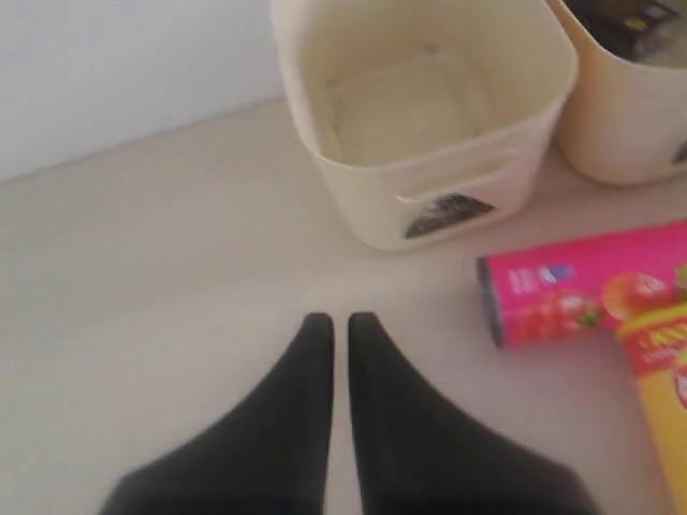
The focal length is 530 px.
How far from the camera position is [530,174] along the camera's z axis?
1.308 feet

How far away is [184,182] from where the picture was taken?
0.557 metres

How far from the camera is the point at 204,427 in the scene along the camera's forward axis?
41.6cm

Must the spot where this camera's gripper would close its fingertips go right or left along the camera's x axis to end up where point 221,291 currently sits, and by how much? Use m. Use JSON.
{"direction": "left", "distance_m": 0.109}

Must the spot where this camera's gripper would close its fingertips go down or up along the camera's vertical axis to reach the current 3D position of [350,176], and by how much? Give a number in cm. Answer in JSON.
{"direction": "up", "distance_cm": 6.8}

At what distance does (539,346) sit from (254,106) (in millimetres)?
386

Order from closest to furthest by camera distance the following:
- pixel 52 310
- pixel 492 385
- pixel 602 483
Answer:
pixel 602 483 → pixel 492 385 → pixel 52 310

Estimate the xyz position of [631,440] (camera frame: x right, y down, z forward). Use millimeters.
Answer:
(191, 136, 350)

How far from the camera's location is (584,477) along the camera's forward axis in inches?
13.60

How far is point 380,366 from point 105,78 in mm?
522

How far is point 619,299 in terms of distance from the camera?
0.338 metres

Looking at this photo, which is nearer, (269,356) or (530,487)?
(530,487)

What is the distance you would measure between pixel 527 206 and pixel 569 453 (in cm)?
19.7

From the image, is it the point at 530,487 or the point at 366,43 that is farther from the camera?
the point at 366,43

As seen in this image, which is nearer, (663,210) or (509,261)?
(509,261)

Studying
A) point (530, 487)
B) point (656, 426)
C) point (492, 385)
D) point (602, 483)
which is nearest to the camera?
point (530, 487)

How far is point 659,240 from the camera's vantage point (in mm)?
344

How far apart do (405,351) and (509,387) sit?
7.9cm

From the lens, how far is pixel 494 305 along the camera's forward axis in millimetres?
359

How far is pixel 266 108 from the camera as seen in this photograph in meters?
0.589

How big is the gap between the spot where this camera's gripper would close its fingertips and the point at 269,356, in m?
0.327

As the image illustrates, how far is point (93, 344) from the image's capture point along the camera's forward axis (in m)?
0.476

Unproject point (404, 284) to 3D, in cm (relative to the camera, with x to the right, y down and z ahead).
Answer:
(5.3, 4.3, 44.1)

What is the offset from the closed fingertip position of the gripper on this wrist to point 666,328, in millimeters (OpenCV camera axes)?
(193, 25, 201)

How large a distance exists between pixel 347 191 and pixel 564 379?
20.3 centimetres

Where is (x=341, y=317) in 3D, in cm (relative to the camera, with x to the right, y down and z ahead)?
(0.0, 6.9, 43.8)

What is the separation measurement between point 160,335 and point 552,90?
0.370 metres
